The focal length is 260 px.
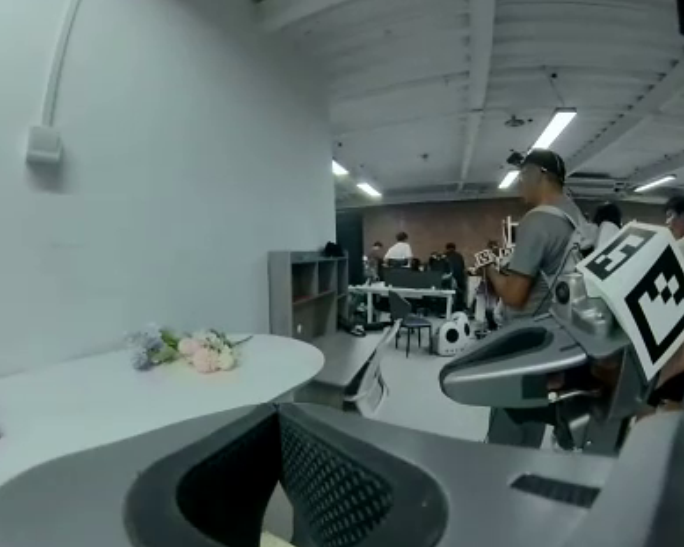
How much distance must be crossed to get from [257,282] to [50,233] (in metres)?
0.888

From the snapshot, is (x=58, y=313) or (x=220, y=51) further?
(x=220, y=51)

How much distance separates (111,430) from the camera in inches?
10.69

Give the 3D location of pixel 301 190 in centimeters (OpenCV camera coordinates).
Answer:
(-24.2, -52.3, 161.1)

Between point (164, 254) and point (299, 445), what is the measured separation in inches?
34.14

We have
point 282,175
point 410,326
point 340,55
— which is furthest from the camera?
point 410,326

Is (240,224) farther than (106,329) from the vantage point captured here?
Yes

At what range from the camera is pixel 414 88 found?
7.571ft

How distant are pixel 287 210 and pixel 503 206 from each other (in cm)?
494.0

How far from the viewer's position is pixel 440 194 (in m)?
4.894

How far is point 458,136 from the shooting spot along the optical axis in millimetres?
3376

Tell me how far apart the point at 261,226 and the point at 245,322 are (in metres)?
0.477

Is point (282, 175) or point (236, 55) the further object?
point (282, 175)

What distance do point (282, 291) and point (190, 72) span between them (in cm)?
105.7

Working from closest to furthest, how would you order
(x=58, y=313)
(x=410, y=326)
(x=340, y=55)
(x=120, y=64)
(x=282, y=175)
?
(x=58, y=313)
(x=120, y=64)
(x=282, y=175)
(x=340, y=55)
(x=410, y=326)

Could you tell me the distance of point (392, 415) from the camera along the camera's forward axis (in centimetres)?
211.8

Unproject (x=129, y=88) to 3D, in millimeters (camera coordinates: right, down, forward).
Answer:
(-625, -597, 551)

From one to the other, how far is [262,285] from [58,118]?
1056mm

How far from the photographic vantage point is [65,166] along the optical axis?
0.415 m

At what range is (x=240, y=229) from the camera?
108.9 cm

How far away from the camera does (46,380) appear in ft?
1.064

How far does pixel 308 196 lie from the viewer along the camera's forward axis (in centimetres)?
169.7

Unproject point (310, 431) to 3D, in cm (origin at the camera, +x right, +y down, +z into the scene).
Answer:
(-0.9, 5.3, 8.0)
